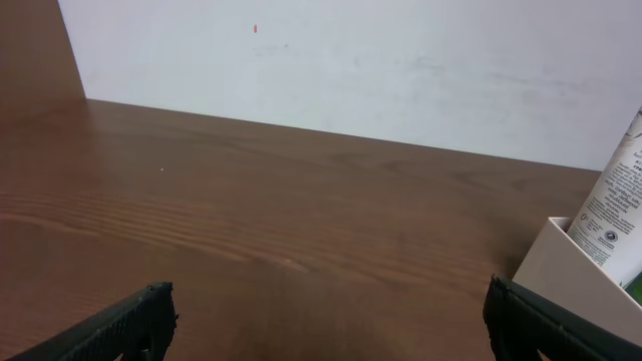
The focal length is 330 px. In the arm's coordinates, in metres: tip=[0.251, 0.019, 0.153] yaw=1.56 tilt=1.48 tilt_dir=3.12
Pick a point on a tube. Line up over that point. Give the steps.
Tube: pixel (621, 201)
Going straight down, the gripper lands: below the image
Offset right in the image ≈ 0.215 m
Offset up in the image ≈ 0.124 m
Image right, in the arm's axes = (cos(yaw), sin(yaw)) = (cos(1.56), sin(1.56)) = (0.011, 1.000)
Image up, in the arm's axes = (-sin(yaw), cos(yaw)) = (-1.000, 0.011)
Move = offset right × image right + offset up × image up = 0.215 × (0.011, 1.000) + 0.124 × (-1.000, 0.011) = (-0.122, 0.216) m
Target = tip + move = (0.251, 0.019) + (-0.122, 0.216) = (0.129, 0.235) m
Distance to move = √((-0.122)² + 0.216²) = 0.248 m
Lined up already (within 0.02 m)? 0.248 ≥ 0.02, so no
